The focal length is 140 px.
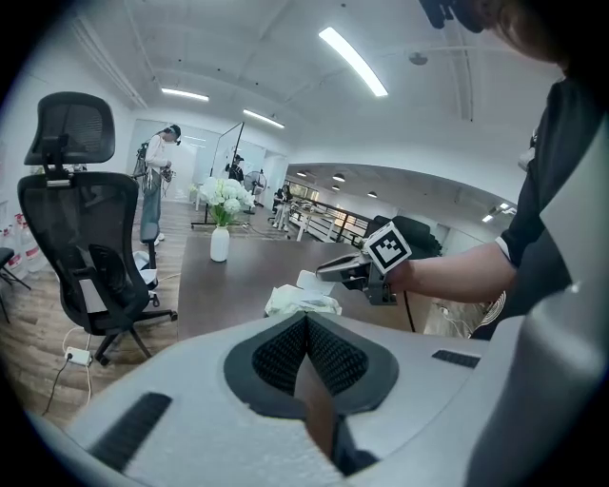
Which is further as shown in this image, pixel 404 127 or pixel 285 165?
pixel 285 165

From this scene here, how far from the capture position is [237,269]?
461mm

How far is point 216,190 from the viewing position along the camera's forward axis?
1.134 ft

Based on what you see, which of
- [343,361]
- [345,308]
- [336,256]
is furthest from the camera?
[336,256]

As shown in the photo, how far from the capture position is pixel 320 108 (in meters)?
3.200

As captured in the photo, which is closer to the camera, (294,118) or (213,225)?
(213,225)

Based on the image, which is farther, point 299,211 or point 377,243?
point 299,211

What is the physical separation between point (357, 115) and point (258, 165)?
3.558 m

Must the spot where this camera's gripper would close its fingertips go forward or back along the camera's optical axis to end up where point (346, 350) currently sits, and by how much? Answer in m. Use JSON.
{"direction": "back", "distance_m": 0.049}

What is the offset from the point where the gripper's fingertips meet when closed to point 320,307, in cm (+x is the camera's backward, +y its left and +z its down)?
(-20.5, -3.0, 10.3)

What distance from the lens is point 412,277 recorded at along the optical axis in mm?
240

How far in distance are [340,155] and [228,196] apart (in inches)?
150.56

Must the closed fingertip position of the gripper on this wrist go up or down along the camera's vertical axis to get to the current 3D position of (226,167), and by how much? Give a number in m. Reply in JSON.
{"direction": "up", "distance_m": 0.933}

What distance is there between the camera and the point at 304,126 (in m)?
4.275

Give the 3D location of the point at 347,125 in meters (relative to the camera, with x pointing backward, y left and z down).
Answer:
(-3.021, -1.123, -2.976)

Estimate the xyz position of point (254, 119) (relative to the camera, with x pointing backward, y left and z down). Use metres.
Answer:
(-3.825, 1.655, -4.073)

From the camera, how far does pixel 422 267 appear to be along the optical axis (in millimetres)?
234

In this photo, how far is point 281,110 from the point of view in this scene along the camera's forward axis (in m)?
3.512

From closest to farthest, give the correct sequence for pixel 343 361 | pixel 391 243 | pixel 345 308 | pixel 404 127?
pixel 343 361 < pixel 391 243 < pixel 345 308 < pixel 404 127

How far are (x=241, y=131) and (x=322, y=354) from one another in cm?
198.8

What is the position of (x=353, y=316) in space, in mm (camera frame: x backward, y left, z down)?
(-398, -151, 232)

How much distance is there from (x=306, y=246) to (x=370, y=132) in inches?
133.56

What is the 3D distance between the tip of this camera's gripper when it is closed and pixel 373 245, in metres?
0.181

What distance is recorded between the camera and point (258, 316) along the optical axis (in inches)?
12.34

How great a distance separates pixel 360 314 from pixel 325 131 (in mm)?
4711

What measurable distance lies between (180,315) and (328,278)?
0.338 meters

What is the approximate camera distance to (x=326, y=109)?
317.2cm
